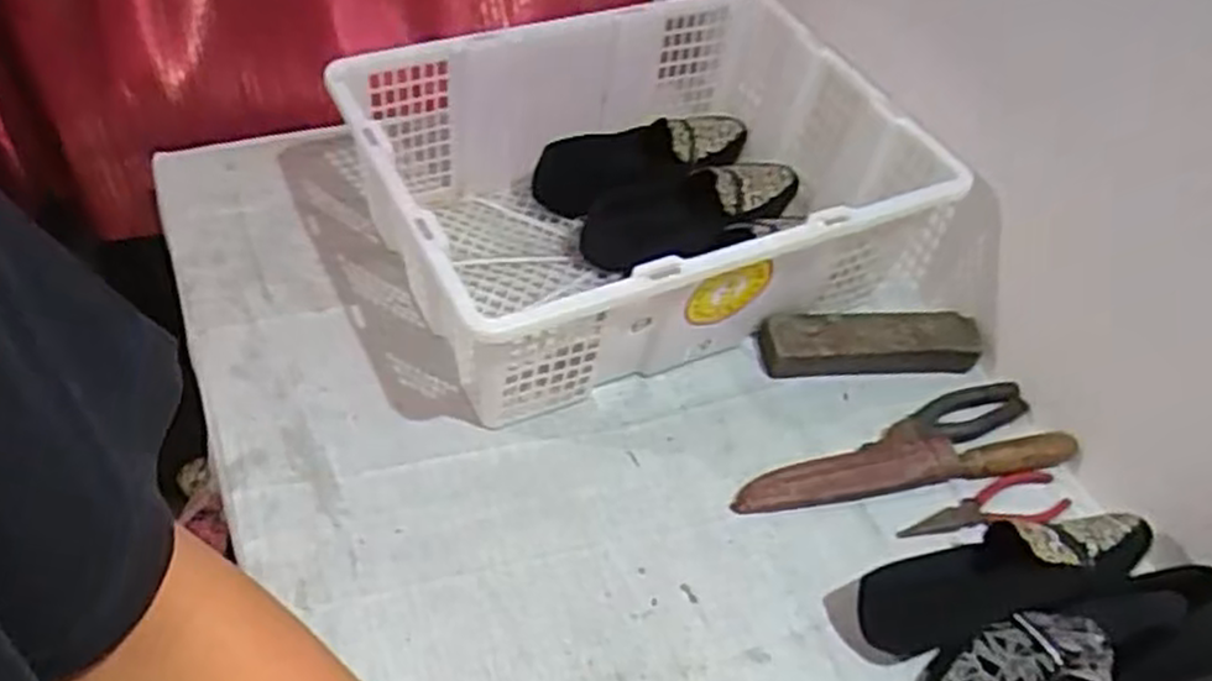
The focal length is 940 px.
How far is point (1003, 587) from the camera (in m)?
0.67
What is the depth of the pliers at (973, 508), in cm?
78.5
